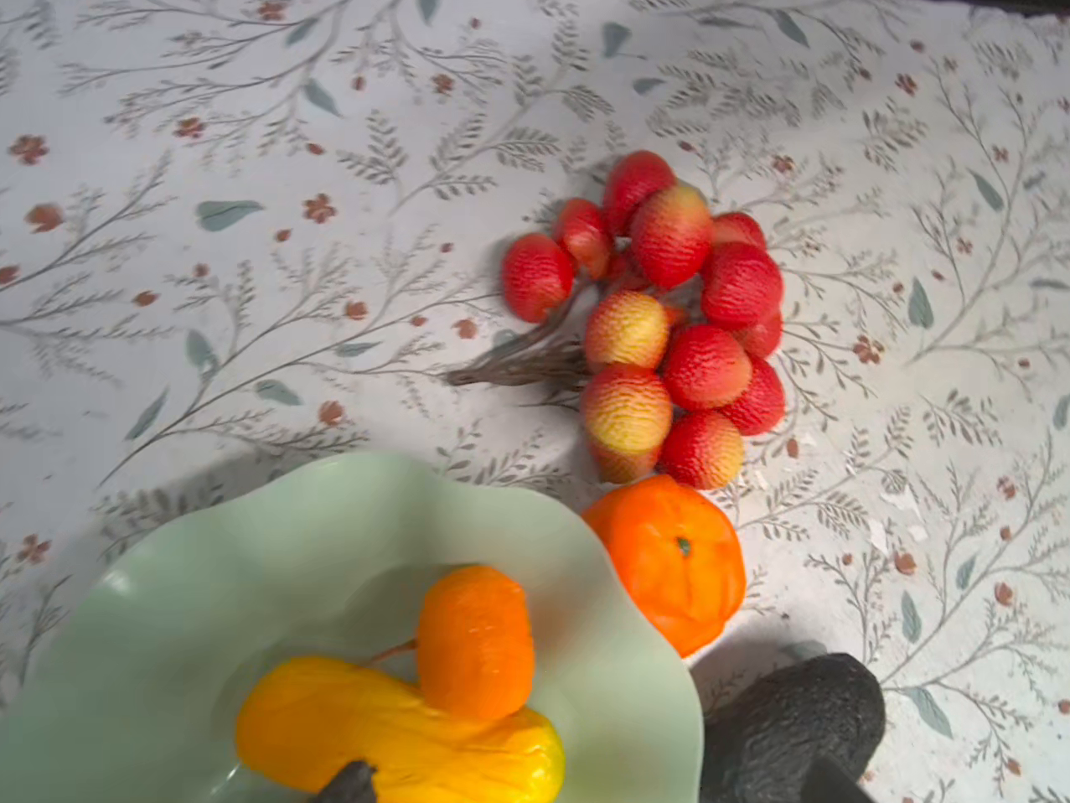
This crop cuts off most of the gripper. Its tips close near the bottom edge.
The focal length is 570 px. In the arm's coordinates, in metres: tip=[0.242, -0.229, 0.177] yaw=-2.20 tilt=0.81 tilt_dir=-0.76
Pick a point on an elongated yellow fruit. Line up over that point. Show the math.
Elongated yellow fruit: at (471, 777)
Spot straight below the gripper: (536, 732)
Offset right in the image ≈ -0.023 m
Offset up in the image ≈ -0.013 m
Image right, in the arm's axes = (cos(yaw), sin(yaw)) = (cos(-2.20), sin(-2.20)) = (-0.589, -0.808)
Image up, in the arm's axes = (-sin(yaw), cos(yaw)) = (0.808, -0.589)
Move = offset right · image right + offset up · image up = -0.023 · (-0.589, -0.808) + (-0.013) · (0.808, -0.589) = (0.003, 0.026) m
Goal = tip + move = (0.242, -0.229) + (0.003, 0.026) = (0.245, -0.203) m
Length of the move = √(0.003² + 0.026²) = 0.026 m
Already lined up (within 0.02 m)? 0.026 ≥ 0.02, so no
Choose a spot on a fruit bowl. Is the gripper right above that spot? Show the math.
Fruit bowl: at (108, 784)
Spot straight below the gripper: (536, 732)
Offset right in the image ≈ -0.142 m
Offset up in the image ≈ -0.012 m
Image right, in the arm's axes = (cos(yaw), sin(yaw)) = (cos(-2.20), sin(-2.20)) = (-0.589, -0.808)
Image up, in the arm's axes = (-sin(yaw), cos(yaw)) = (0.808, -0.589)
Move = offset right · image right + offset up · image up = -0.142 · (-0.589, -0.808) + (-0.012) · (0.808, -0.589) = (0.074, 0.122) m
Goal = tip + move = (0.242, -0.229) + (0.074, 0.122) = (0.316, -0.107) m
Length of the move = √(0.074² + 0.122²) = 0.143 m
Lined up (within 0.02 m)? 0.143 ≥ 0.02, so no
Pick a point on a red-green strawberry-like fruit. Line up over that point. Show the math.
Red-green strawberry-like fruit: at (538, 267)
Spot straight below the gripper: (536, 732)
Offset right in the image ≈ -0.002 m
Offset up in the image ≈ 0.191 m
Image right, in the arm's axes = (cos(yaw), sin(yaw)) = (cos(-2.20), sin(-2.20)) = (-0.589, -0.808)
Image up, in the arm's axes = (-sin(yaw), cos(yaw)) = (0.808, -0.589)
Move = offset right · image right + offset up · image up = -0.002 · (-0.589, -0.808) + 0.191 · (0.808, -0.589) = (0.156, -0.111) m
Goal = tip + move = (0.242, -0.229) + (0.156, -0.111) = (0.398, -0.340) m
Length of the move = √(0.156² + (-0.111)²) = 0.191 m
Already lined up (within 0.02 m)? 0.191 ≥ 0.02, so no
